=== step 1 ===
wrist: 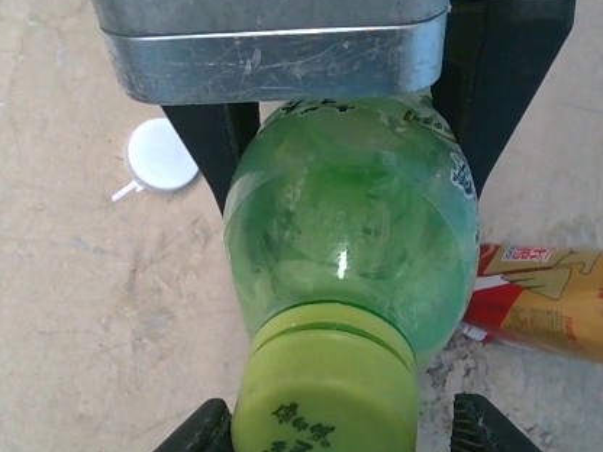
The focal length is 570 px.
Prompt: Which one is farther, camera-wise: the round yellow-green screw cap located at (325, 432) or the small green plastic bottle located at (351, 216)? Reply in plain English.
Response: The small green plastic bottle is deeper.

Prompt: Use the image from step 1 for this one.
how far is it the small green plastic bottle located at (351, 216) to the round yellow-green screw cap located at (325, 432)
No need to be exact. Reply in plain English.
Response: Approximately 4 cm.

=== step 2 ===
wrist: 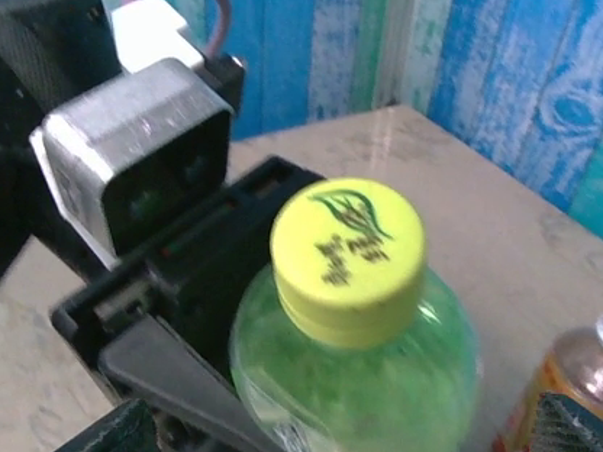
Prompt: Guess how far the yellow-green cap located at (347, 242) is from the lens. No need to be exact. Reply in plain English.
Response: The depth is 10 cm.

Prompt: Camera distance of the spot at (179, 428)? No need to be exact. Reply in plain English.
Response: Close to 18 cm.

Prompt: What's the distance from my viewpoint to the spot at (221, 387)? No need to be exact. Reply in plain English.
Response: 16 cm from the camera.

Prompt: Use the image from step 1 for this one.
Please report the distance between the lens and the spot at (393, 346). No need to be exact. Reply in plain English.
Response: Somewhere near 9 cm.

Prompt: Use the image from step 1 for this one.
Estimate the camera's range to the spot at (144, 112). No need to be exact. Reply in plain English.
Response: About 32 cm from the camera.

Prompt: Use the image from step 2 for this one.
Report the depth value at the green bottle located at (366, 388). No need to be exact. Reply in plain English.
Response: Roughly 12 cm from the viewpoint.

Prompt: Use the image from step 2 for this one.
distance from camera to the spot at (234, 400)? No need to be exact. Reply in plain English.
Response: I'd say 16 cm.

